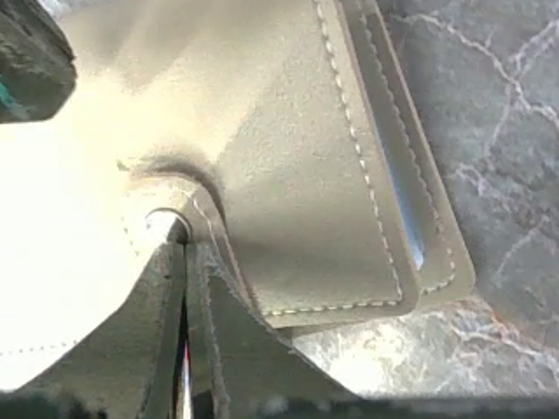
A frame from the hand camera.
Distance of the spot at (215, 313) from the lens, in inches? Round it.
I'd estimate 4 in.

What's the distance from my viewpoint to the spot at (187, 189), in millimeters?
Estimated at 145 mm.

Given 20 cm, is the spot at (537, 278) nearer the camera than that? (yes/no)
yes

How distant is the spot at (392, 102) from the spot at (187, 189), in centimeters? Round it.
Close to 4 cm.

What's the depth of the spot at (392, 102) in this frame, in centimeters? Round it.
Close to 14 cm.

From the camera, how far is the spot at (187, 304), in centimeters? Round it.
The spot at (187, 304) sits about 11 cm away.

